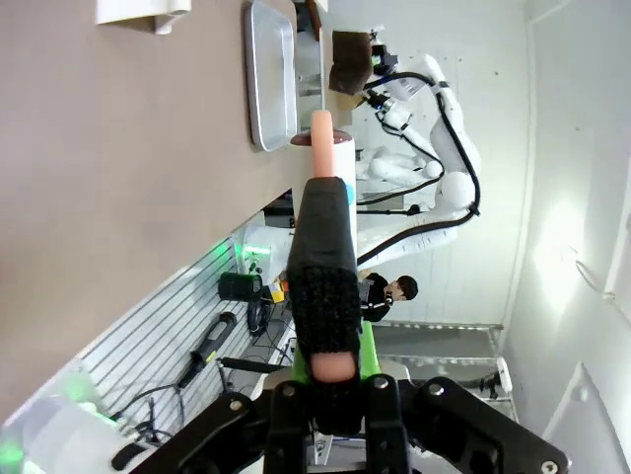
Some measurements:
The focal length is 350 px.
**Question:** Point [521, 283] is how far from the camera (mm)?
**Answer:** around 3735mm

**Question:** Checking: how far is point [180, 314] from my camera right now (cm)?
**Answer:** around 76.5cm

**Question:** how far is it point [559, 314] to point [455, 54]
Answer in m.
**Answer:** around 2.842m

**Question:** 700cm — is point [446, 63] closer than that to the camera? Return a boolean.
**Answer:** true

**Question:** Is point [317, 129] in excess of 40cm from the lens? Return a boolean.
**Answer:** false

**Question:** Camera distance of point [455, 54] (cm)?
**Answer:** around 325.6cm

